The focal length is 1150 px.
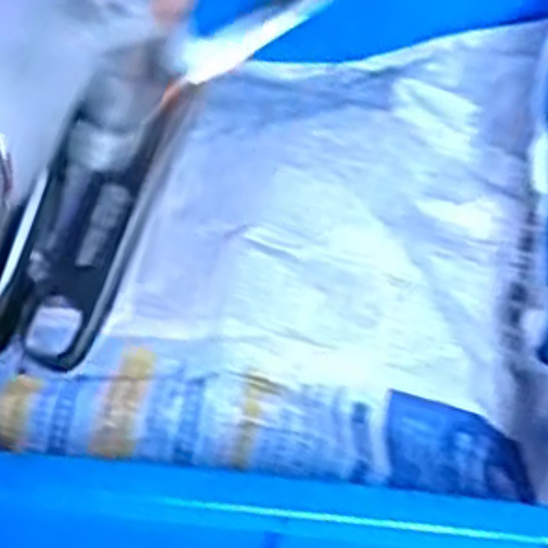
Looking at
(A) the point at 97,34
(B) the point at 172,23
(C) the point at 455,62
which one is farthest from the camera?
(C) the point at 455,62

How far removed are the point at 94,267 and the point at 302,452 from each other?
0.517 ft

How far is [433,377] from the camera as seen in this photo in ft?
1.93

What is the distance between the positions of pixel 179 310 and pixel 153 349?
2.6 centimetres

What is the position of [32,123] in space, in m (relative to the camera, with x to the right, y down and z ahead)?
(-0.078, -0.048, 0.363)

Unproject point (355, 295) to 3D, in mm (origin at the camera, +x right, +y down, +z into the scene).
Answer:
(40, 11, 584)

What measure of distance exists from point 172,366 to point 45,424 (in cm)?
6.7

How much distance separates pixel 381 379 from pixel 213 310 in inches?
3.52

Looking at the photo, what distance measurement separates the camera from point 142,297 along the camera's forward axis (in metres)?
0.57

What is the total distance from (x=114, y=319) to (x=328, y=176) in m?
0.14

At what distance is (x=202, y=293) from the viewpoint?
572mm

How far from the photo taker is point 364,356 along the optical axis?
1.887ft

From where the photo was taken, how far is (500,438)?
1.941 ft

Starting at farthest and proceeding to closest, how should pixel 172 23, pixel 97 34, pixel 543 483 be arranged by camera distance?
pixel 543 483, pixel 172 23, pixel 97 34

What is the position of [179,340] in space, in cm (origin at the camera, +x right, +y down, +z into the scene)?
(-4.6, 3.2, 56.1)

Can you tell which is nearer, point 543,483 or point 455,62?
point 543,483

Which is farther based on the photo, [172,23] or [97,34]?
[172,23]

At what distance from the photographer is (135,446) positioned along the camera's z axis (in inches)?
20.82

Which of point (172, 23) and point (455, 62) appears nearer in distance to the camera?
point (172, 23)

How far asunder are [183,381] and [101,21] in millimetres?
216

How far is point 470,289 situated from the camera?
0.62 m

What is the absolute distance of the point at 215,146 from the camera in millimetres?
621

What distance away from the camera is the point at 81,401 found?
531 millimetres
